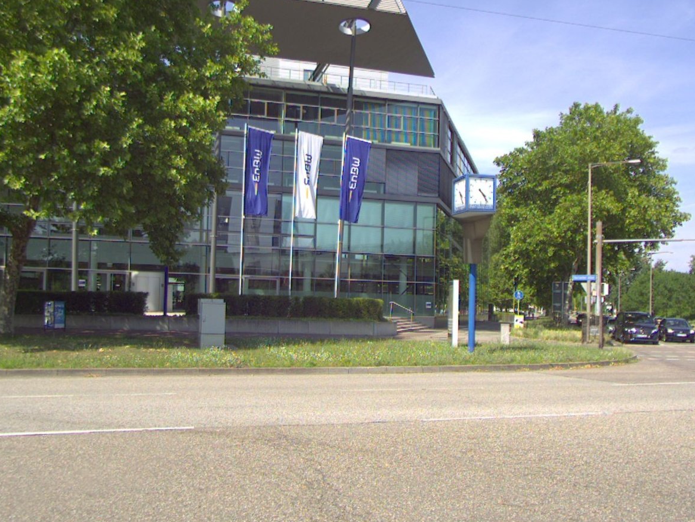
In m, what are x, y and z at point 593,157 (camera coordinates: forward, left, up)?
(36.27, -14.41, 5.80)

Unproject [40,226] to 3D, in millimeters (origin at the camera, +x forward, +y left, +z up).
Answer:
(42575, 23125, 2533)

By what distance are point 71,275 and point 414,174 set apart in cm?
2551

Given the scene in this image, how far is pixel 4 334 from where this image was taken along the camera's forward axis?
17.3 m

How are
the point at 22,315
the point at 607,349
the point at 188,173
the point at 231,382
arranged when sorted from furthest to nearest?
1. the point at 22,315
2. the point at 607,349
3. the point at 188,173
4. the point at 231,382

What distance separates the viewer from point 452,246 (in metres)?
18.5

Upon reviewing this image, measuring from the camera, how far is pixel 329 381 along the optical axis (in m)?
10.9

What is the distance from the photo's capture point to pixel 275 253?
41.9 metres

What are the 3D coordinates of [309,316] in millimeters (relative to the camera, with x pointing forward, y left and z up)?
(28750, 1912, -2657)

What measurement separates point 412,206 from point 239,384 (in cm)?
3595

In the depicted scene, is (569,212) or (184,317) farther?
(569,212)

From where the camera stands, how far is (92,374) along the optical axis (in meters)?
11.2

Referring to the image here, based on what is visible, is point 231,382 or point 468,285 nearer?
point 231,382

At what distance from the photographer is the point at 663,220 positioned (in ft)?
130

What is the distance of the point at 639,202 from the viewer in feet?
125

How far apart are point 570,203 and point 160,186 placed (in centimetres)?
2844

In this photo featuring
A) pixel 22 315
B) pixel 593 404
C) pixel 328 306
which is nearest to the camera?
pixel 593 404

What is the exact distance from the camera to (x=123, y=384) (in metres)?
9.97

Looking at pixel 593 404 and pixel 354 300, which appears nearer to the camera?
pixel 593 404

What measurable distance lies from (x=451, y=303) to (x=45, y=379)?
46.3 feet

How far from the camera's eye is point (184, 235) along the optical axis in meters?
45.8

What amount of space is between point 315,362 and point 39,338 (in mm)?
8650

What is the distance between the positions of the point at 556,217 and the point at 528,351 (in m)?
24.5
